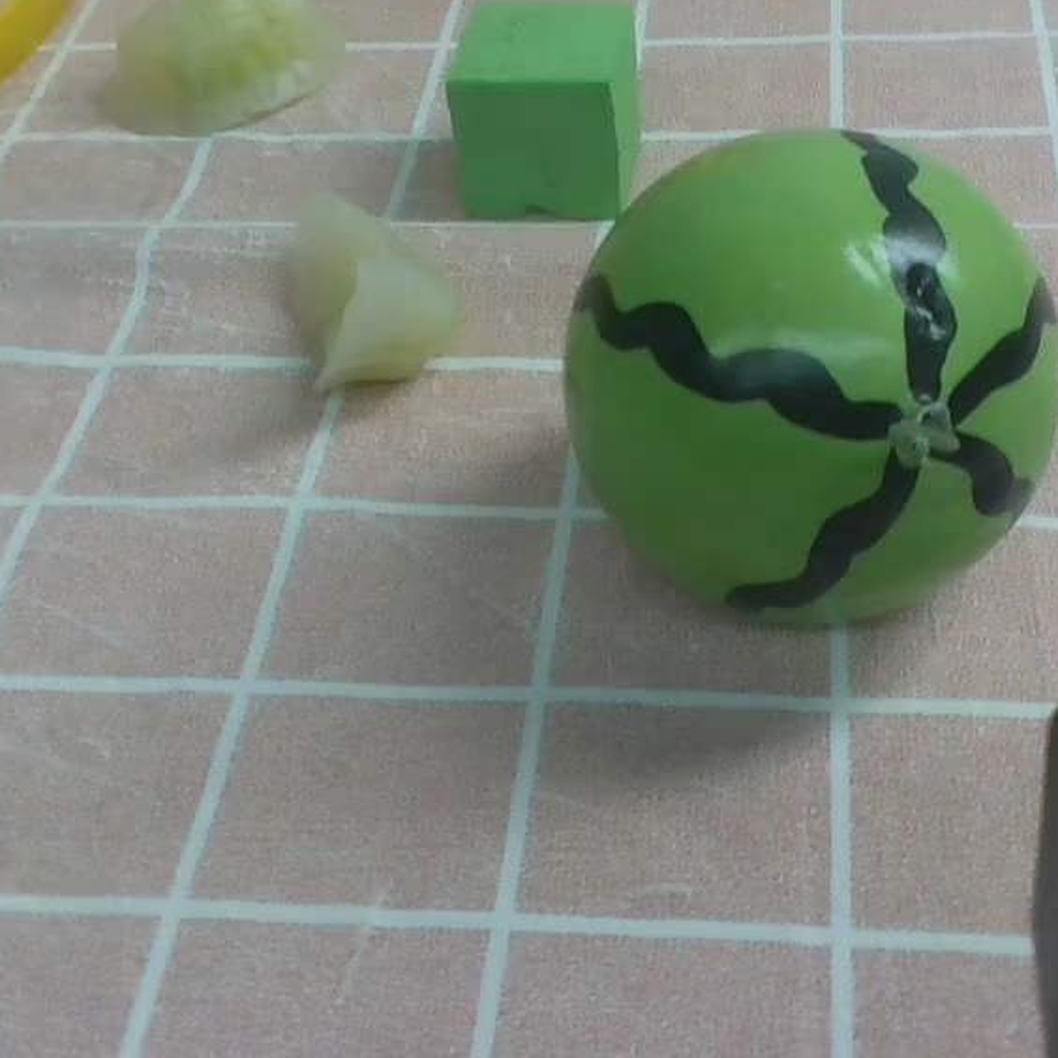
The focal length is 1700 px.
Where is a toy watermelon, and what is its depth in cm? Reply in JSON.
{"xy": [815, 332], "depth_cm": 23.0}
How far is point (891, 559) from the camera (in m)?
0.246
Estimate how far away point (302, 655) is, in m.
0.289
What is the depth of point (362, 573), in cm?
30.1
